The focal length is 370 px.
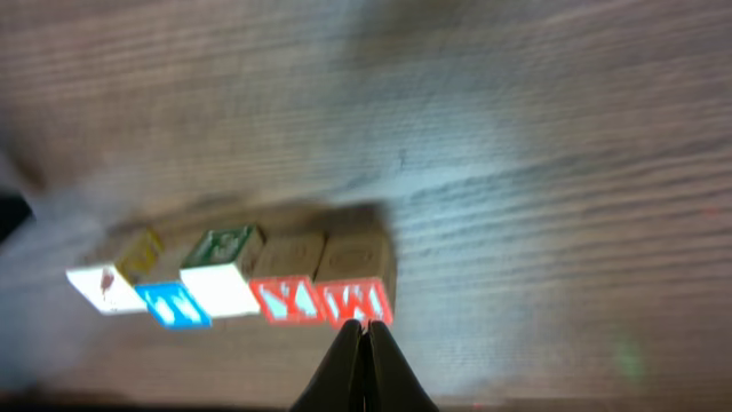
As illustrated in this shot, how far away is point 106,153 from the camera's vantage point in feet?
0.55

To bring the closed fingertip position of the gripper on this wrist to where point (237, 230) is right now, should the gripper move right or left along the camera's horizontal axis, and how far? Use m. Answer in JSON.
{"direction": "left", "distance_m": 0.062}

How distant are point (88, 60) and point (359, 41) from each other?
0.11 metres

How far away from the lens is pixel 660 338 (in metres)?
0.20

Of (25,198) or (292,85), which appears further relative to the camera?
(25,198)

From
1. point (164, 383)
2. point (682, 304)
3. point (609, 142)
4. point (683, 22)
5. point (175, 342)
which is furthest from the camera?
point (164, 383)

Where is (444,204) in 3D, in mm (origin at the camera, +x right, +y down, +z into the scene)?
(36, 0, 163)

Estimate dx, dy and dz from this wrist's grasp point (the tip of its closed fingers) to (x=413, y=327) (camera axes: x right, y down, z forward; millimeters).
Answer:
(30, 37, 121)

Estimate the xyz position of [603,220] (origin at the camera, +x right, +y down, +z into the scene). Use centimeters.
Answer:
(10.3, 0.7, 15.8)

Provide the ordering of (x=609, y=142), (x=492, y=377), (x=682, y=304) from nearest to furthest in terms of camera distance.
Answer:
(x=609, y=142) < (x=682, y=304) < (x=492, y=377)

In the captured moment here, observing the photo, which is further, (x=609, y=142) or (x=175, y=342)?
(x=175, y=342)

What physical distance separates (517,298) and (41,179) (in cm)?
24.8

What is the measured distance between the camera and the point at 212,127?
0.506 ft

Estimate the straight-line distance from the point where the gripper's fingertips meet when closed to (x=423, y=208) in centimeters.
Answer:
8.3

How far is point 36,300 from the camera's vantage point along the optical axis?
0.25 m

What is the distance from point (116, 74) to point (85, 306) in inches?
7.00

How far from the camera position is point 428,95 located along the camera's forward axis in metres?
0.14

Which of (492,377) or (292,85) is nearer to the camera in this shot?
(292,85)

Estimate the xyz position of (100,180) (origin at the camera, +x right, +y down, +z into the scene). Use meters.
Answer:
(-0.128, -0.012, 0.179)

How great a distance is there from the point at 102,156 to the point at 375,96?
13.0 cm

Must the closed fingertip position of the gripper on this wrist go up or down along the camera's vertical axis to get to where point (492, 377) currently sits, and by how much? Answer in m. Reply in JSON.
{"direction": "down", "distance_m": 0.075}

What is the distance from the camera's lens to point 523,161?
0.15 metres

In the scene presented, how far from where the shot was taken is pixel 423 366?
238 mm

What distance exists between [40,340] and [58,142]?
202 millimetres

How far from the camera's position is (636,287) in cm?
17.8

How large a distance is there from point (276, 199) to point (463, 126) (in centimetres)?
8.9

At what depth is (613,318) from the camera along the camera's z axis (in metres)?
0.19
